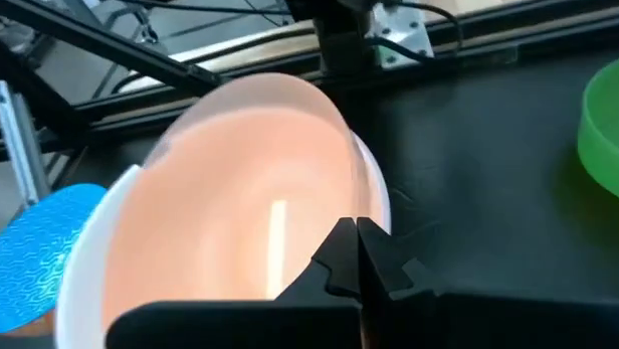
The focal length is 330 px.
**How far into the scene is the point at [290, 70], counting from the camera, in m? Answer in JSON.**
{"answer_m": 0.395}

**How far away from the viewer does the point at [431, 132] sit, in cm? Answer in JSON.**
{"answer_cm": 29.3}

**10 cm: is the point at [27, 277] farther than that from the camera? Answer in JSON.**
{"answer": true}

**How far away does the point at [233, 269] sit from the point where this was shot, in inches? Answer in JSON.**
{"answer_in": 8.8}

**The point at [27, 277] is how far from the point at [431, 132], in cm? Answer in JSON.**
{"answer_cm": 36.7}

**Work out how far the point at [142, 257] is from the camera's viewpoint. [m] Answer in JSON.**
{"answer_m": 0.198}

